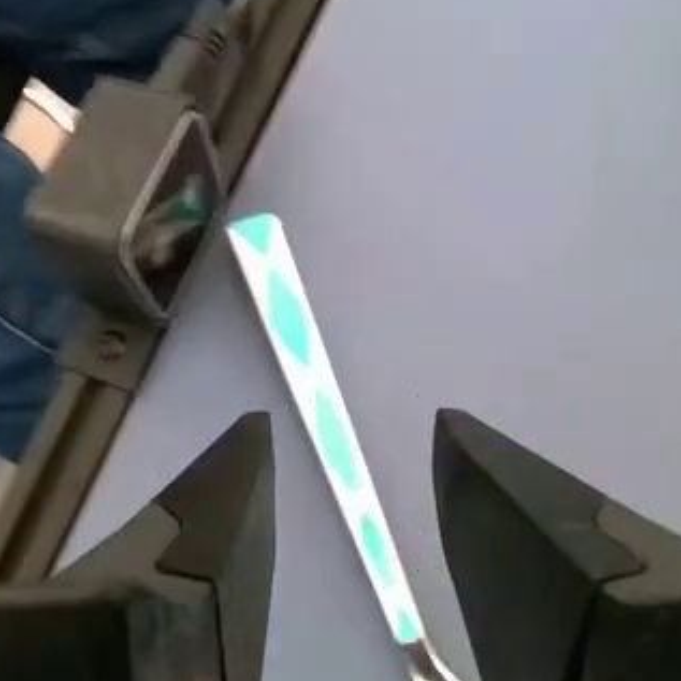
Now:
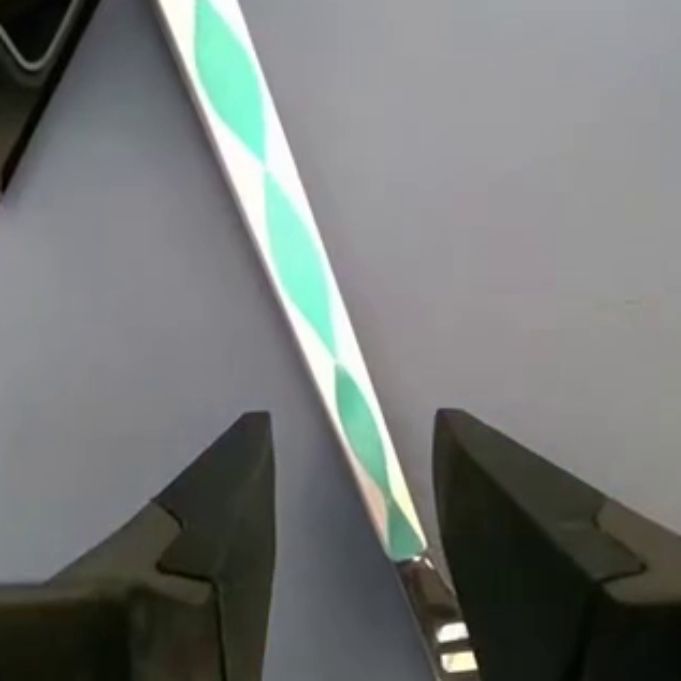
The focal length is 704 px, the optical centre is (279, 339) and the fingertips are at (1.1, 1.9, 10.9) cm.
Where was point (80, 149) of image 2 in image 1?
[186, 361]
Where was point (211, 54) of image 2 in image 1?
[277, 304]
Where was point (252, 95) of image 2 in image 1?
[301, 330]
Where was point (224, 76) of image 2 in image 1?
[285, 317]
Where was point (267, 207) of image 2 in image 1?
[316, 401]
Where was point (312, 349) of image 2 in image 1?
[342, 493]
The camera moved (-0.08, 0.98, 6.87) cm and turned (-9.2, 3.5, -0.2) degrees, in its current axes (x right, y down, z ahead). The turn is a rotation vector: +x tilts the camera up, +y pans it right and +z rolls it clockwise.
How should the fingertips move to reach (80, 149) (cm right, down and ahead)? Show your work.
Match in image 1: (186, 361)
Lens distortion: small
Without the rotation = (186, 361) rotated by (9.2, -3.5, 0.2) degrees = (141, 247)
Shift in y = 247 - 149 = 98 px
Pixels from centre = 247 - 339 = -92 px
Depth = (focal length * move down - pixels from centre * move ahead) / shift = (704 * 0.98 - (-92) * 6.87) / 98 = (689.92 - (-632.04)) / 98 = 1321.96 / 98 = 13.5 cm
Right of the camera = (x - centre x) * depth / focal length = (80 - 279) * 13.5 / 704 = -3.8 cm
Down from the camera = (y - centre y) * depth / focal length = (149 - 339) * 13.5 / 704 = -3.6 cm
Offset = (right, down, depth) - fingertips = (-3.8, -3.6, 13.5) - (1.1, 1.9, 10.9) = (-4.9, -5.5, 2.6) cm
Between the fingers? no
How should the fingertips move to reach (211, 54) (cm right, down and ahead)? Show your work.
Match in image 1: (277, 304)
Lens distortion: small
Without the rotation = (277, 304) rotated by (9.2, -3.5, 0.2) degrees = (234, 188)
Shift in y = 188 - 54 = 134 px
Pixels from centre = 188 - 339 = -151 px
Depth = (focal length * move down - pixels from centre * move ahead) / shift = (704 * 0.98 - (-151) * 6.87) / 134 = (689.92 - (-1037.37)) / 134 = 1727.29 / 134 = 12.9 cm
Right of the camera = (x - centre x) * depth / focal length = (211 - 279) * 12.9 / 704 = -1.2 cm
Down from the camera = (y - centre y) * depth / focal length = (54 - 339) * 12.9 / 704 = -5.2 cm
Offset = (right, down, depth) - fingertips = (-1.2, -5.2, 12.9) - (1.1, 1.9, 10.9) = (-2.3, -7.1, 2.0) cm
Between the fingers? no
